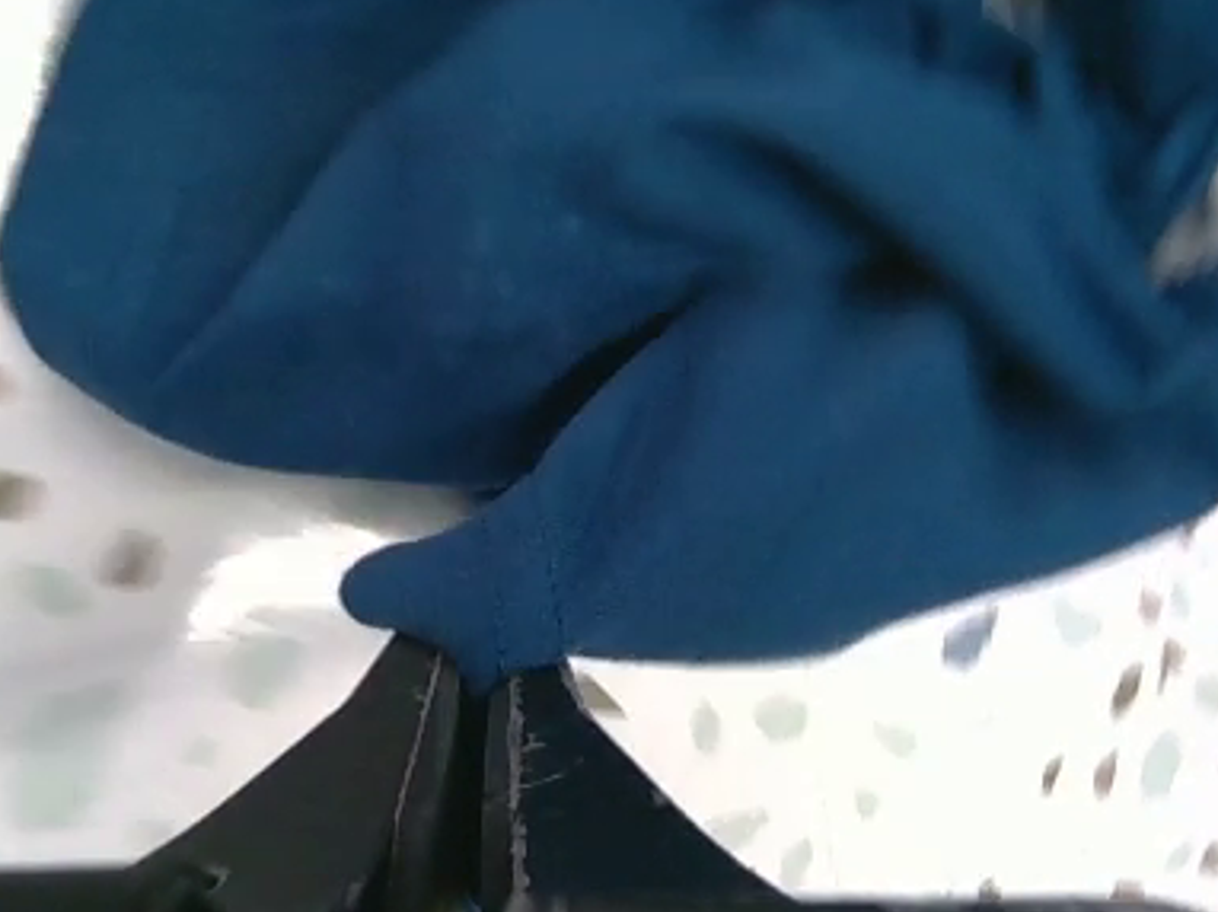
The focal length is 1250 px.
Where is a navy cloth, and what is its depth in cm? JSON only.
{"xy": [521, 157], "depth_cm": 20.5}
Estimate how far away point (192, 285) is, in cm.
20.1
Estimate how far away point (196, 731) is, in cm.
21.5
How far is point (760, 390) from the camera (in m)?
0.227
